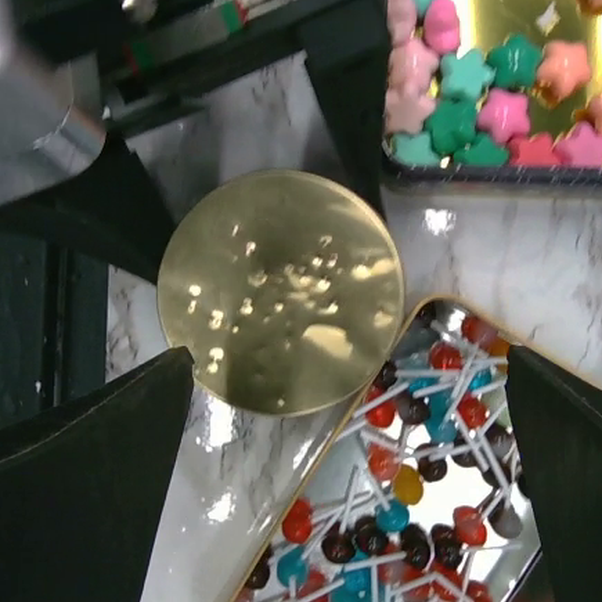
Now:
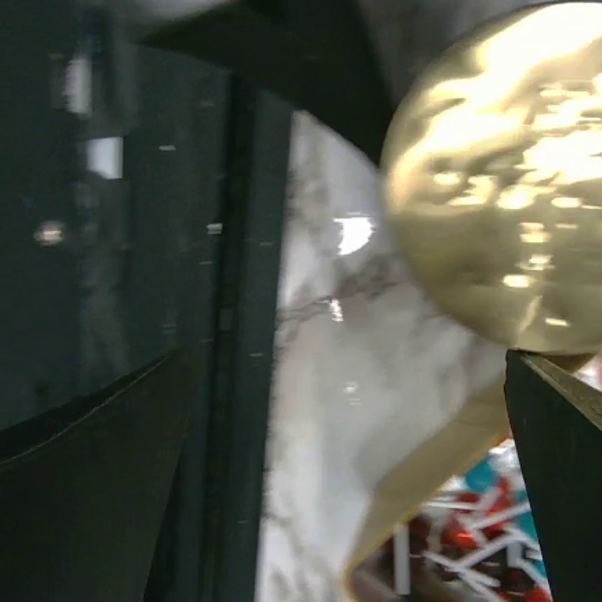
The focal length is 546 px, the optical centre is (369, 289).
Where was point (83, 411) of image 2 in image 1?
on the gripper
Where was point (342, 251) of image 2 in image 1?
hidden
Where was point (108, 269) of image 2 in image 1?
out of view
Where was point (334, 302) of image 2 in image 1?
hidden
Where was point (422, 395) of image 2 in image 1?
[237, 508]
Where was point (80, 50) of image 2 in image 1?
out of view
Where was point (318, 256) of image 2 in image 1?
hidden
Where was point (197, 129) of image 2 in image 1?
[20, 302]
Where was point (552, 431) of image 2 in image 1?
on the gripper
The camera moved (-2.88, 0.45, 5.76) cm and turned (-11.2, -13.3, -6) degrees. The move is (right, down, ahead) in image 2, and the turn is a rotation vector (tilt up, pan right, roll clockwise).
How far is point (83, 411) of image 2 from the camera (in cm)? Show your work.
In image 1: it moves with the camera, so can't triangulate
Depth ≈ 9.9 cm
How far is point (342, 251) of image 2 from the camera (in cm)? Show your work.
In image 1: hidden, so can't triangulate
Depth ≈ 21.0 cm
